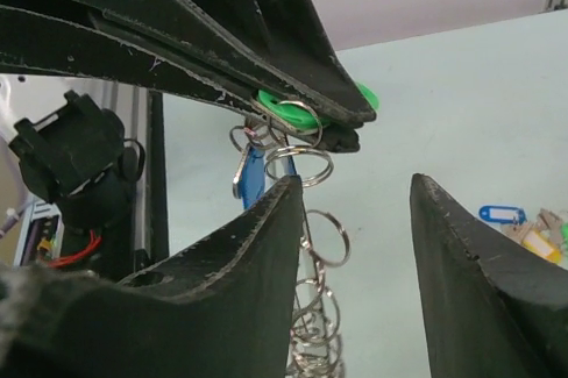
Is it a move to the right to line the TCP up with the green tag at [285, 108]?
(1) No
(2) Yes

(1) No

